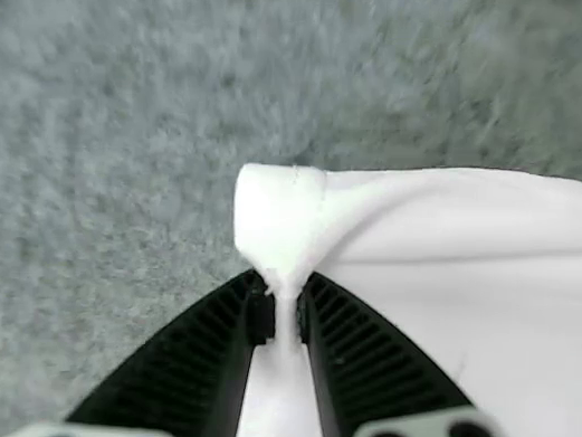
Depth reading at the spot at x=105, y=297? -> 16.4 cm, roughly.
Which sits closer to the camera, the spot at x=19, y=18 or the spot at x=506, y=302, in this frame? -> the spot at x=19, y=18
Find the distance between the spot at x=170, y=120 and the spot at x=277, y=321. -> ~6.5 cm
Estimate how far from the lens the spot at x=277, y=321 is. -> I'd estimate 13.4 cm.
